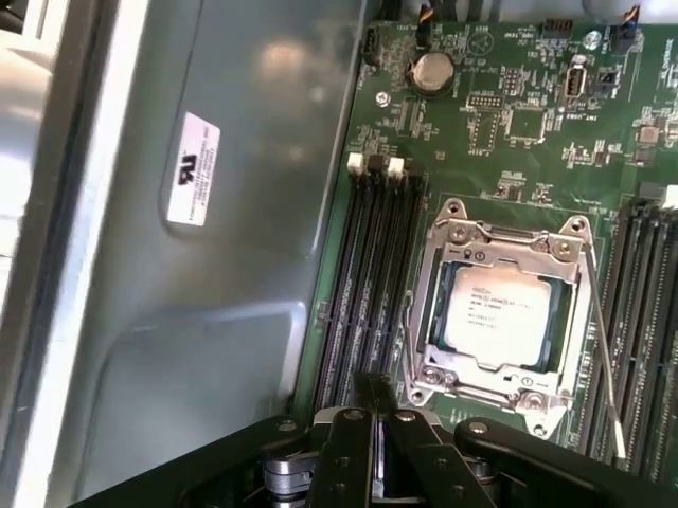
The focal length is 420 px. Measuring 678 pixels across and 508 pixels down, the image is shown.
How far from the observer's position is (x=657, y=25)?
0.610 feet

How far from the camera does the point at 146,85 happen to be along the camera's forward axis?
0.316ft

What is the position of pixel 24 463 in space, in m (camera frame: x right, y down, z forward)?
(-0.059, 0.038, 0.078)

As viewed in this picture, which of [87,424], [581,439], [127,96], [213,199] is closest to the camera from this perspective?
[127,96]

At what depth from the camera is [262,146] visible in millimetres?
151

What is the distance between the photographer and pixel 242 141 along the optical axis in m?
0.14

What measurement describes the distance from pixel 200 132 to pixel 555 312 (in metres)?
0.16

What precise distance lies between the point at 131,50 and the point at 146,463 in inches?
4.53

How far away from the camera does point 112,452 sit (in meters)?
0.11

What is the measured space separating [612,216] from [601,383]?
0.242ft

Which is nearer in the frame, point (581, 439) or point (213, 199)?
point (213, 199)

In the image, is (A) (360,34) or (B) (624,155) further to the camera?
(A) (360,34)

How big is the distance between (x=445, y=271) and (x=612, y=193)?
0.08m

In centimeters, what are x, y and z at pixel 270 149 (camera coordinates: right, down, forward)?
(-2.6, -4.1, 15.8)

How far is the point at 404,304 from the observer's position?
20.6 centimetres

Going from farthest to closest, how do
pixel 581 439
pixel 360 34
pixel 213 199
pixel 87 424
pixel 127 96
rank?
pixel 360 34
pixel 581 439
pixel 213 199
pixel 87 424
pixel 127 96

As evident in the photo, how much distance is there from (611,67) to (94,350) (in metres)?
0.23

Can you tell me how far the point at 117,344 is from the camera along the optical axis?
0.343 feet

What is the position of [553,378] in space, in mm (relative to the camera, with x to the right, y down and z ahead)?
(93, 52, 182)

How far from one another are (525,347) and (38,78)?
0.30 m

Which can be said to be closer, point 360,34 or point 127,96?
point 127,96

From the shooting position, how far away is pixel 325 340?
0.22m

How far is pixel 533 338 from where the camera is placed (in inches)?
7.27
